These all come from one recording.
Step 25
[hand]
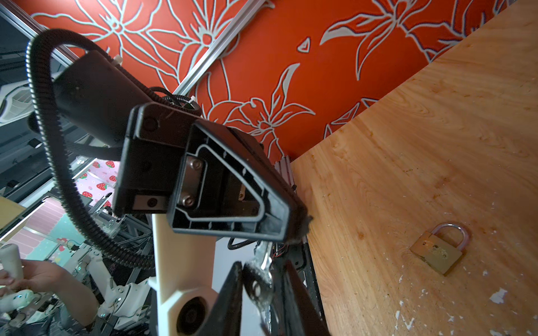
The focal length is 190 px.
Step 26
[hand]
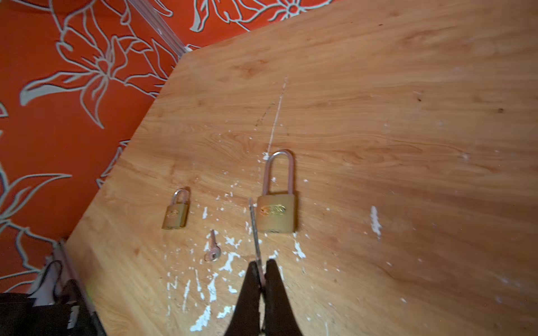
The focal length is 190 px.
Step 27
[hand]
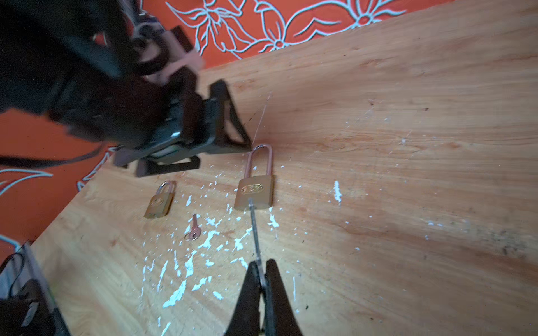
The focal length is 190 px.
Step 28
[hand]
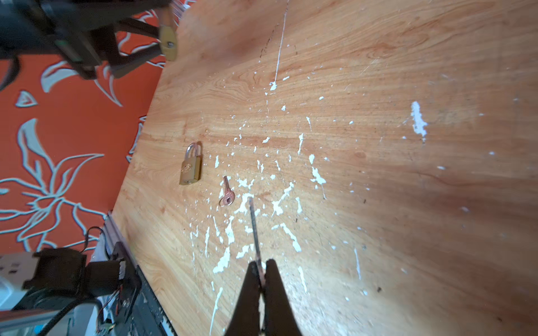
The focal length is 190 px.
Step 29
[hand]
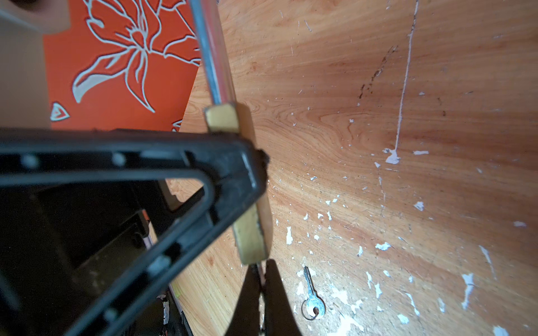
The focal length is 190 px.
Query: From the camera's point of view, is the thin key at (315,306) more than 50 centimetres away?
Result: No
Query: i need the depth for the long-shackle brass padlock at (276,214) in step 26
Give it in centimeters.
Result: 24.5 centimetres
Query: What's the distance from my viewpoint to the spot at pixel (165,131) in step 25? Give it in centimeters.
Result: 10.8 centimetres
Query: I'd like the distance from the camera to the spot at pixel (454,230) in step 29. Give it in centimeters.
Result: 14.2 centimetres
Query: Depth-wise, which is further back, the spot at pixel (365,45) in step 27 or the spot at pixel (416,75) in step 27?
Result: The spot at pixel (365,45) in step 27
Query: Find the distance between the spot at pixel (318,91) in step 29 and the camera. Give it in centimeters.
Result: 25.5 centimetres
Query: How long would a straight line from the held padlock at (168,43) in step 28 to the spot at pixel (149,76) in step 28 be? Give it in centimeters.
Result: 61.2 centimetres
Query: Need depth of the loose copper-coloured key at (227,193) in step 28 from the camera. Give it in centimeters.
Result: 26.9 centimetres
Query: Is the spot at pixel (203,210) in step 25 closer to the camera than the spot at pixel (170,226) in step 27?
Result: Yes
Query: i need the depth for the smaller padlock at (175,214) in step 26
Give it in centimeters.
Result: 34.0 centimetres
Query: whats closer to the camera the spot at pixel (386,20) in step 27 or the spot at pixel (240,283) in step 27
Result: The spot at pixel (240,283) in step 27
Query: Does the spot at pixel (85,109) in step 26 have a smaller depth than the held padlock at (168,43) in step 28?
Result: No
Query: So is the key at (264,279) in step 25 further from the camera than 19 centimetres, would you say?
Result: No
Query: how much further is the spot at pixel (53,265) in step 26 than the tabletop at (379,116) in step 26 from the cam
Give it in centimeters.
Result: 26.5 centimetres
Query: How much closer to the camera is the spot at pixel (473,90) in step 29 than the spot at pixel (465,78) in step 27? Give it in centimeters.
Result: 10.5 centimetres
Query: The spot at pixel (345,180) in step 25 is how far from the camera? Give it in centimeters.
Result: 48.6 centimetres
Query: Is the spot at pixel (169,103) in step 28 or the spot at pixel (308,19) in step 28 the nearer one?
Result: The spot at pixel (308,19) in step 28
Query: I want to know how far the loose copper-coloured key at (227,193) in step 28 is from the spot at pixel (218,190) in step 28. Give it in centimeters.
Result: 2.3 centimetres
